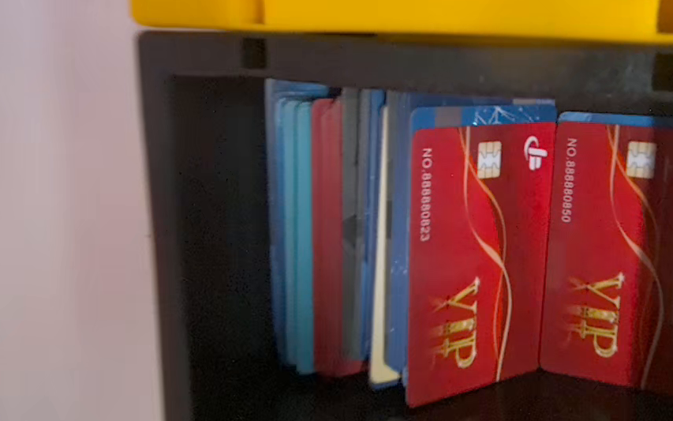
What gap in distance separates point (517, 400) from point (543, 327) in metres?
0.026

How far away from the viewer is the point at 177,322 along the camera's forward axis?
0.157m

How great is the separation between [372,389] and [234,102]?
0.097m

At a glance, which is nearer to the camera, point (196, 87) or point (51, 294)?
point (196, 87)

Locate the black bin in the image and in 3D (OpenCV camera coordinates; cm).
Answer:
[489,67], at (3.2, -2.8, 10.4)

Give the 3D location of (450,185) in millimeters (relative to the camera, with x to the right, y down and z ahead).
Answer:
(36, -8, 159)

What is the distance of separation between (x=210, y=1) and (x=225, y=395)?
10.6 centimetres

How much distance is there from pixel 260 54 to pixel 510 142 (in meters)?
0.082

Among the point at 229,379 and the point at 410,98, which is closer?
the point at 410,98

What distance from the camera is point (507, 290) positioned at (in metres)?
0.175

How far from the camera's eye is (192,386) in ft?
0.528

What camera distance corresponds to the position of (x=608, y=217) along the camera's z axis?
6.50 inches

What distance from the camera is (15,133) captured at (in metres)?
0.290

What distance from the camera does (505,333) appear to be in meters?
0.179

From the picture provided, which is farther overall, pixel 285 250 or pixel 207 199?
pixel 285 250

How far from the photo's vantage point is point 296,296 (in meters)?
0.183

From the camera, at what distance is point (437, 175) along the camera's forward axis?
0.158 meters

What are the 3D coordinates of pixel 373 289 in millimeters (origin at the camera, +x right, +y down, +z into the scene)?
(13, 23, 171)
